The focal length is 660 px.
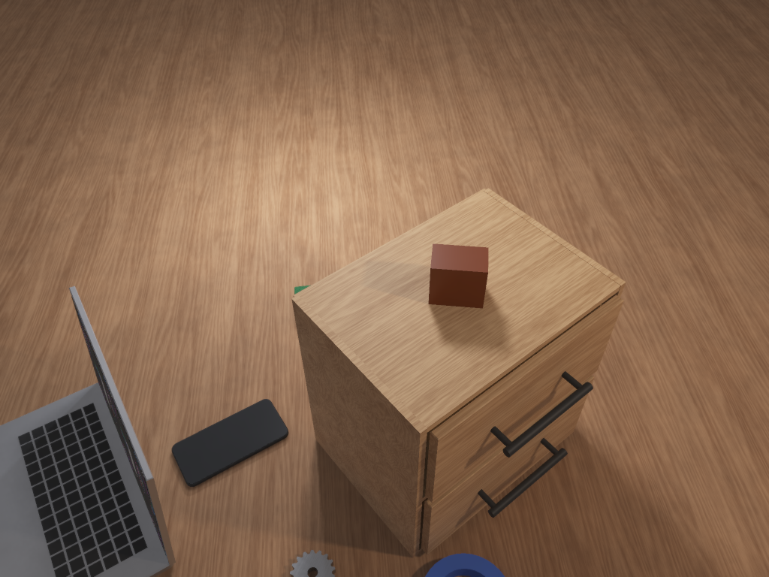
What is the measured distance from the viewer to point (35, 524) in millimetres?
883

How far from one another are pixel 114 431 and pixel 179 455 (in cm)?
11.2

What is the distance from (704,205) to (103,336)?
1178 mm

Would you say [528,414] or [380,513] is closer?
[528,414]

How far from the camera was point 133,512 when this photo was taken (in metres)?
0.892

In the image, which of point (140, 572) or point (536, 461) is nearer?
point (140, 572)

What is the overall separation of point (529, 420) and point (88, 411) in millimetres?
661

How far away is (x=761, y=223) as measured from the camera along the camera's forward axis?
1294mm

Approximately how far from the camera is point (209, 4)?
1.998 meters

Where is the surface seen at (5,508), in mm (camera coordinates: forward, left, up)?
(899, 519, -301)

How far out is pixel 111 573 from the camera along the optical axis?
83.7 cm

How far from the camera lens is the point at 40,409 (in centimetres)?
100.6

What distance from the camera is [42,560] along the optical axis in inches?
33.44

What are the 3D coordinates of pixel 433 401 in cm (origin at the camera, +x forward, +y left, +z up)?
(65.3, -4.9, -11.3)

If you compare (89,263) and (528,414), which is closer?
(528,414)

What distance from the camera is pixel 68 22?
1926 millimetres

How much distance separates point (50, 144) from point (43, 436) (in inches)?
31.82

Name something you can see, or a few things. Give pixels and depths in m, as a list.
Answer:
- phone (229, 442): 0.968 m
- block (458, 276): 0.702 m
